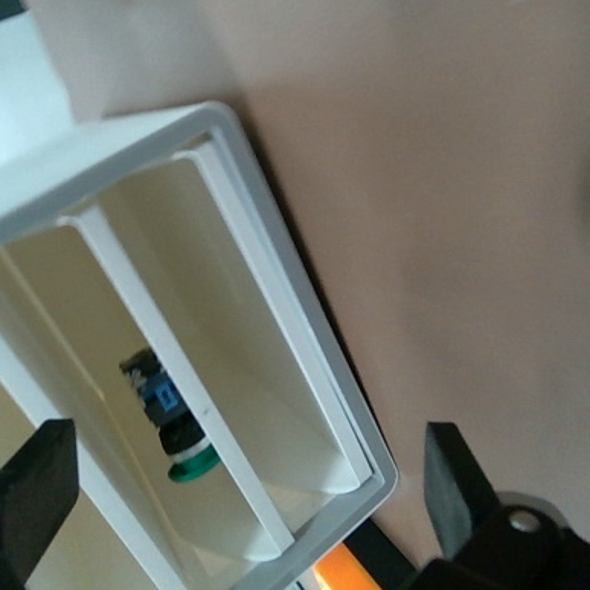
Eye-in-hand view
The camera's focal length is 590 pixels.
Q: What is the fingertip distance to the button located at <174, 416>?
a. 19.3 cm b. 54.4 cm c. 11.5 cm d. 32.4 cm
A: a
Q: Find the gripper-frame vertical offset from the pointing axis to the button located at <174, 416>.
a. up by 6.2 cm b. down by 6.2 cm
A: b
